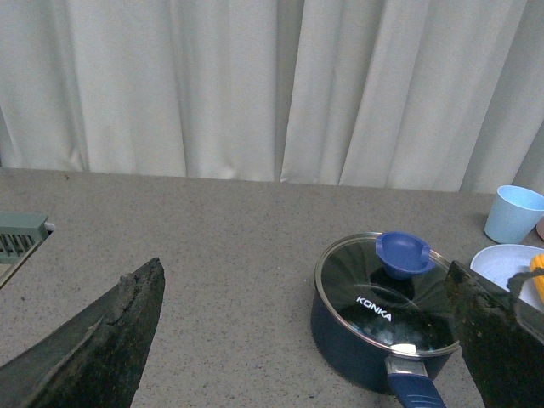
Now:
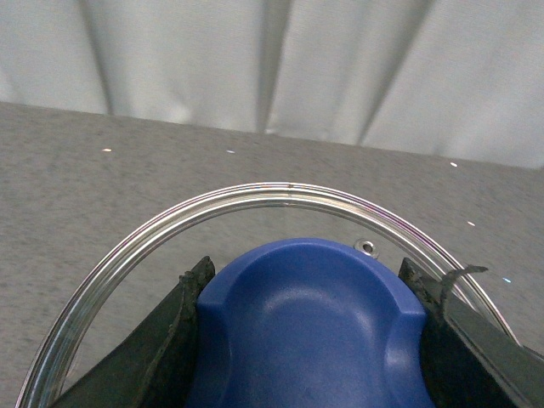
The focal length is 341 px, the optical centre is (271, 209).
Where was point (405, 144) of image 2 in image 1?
[366, 182]
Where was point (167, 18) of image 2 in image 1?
[225, 122]
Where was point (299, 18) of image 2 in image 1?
[294, 117]
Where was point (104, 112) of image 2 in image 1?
[184, 176]
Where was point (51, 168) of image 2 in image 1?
[163, 203]
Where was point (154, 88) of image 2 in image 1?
[215, 159]
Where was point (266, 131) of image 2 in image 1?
[280, 180]
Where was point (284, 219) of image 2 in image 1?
[295, 221]
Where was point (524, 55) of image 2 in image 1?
[418, 126]
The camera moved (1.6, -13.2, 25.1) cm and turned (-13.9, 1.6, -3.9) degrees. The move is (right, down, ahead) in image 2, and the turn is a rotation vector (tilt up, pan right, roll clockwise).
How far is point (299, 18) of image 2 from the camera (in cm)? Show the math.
Match in image 1: (294, 117)
Lens distortion: small
Corrected for the turn = (294, 117) rotated by (13.9, -1.6, 3.9) degrees = (296, 22)
Parallax in y = 22 − 18 = 4 px, too small to triangulate
Estimated depth ≈ 30.8 cm
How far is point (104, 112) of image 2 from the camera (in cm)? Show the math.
Match in image 1: (184, 176)
Lens distortion: small
Corrected for the turn = (184, 176) rotated by (13.9, -1.6, 3.9) degrees = (174, 81)
Parallax in x = 174 − 104 = 70 px
Pixels from centre = 174 − 271 = -97 px
Depth = (focal length × move right − pixels from centre × move ahead) ÷ parallax = (341 × 1.6 − (-97) × 25.1) ÷ 70 = (545.6 − (-2434.7)) ÷ 70 = 2980.3 ÷ 70 = 42.6 cm
